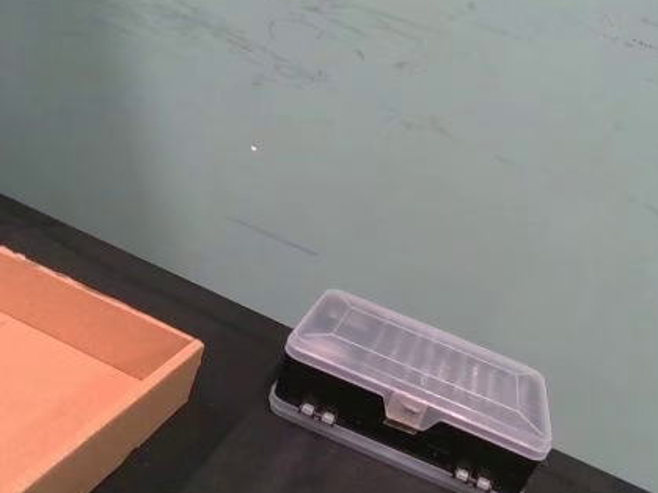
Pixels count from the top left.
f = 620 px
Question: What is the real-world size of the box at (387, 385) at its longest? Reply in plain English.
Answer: The maximum extent of the box at (387, 385) is roughly 0.150 metres.

